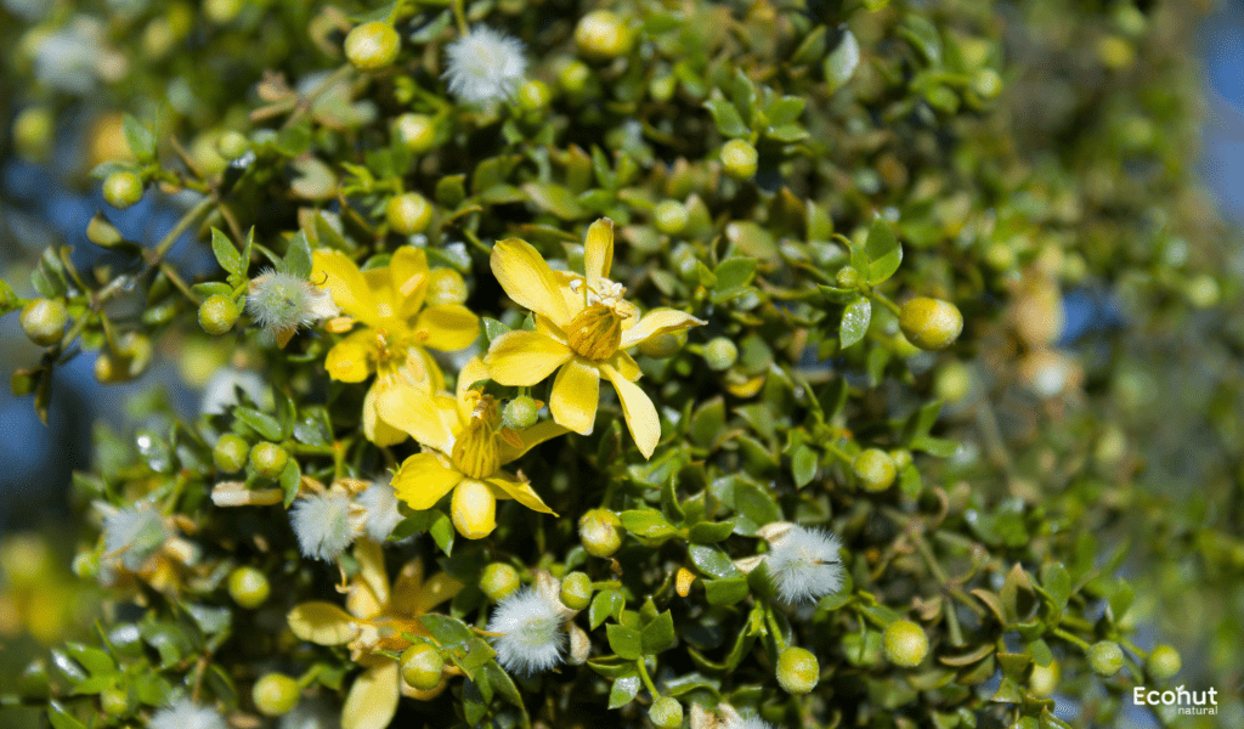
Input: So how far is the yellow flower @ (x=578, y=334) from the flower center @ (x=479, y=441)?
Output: About 14 millimetres.
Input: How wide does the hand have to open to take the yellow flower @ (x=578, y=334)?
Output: Best guess: 24 millimetres.
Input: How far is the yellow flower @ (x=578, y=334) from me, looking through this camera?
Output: 112 millimetres, roughly.
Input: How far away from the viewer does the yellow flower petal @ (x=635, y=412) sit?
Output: Somewhere near 114 millimetres.
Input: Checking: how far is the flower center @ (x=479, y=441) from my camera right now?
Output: Roughly 112 millimetres.
